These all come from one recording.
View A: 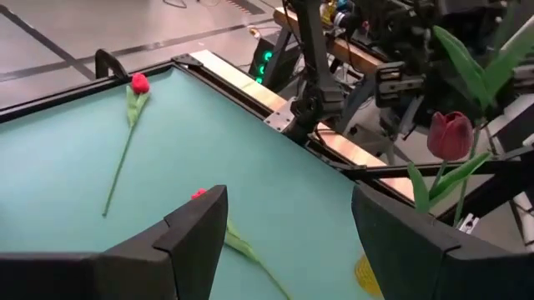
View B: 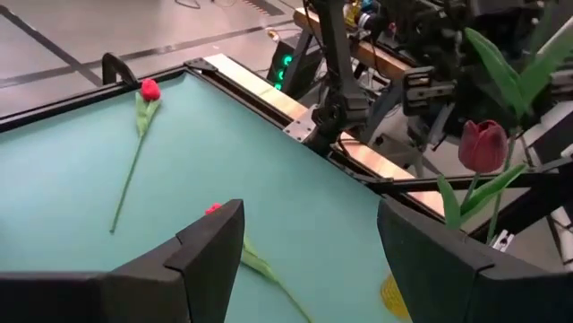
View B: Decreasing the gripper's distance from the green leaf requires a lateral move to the right.
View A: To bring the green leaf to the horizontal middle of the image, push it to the left.
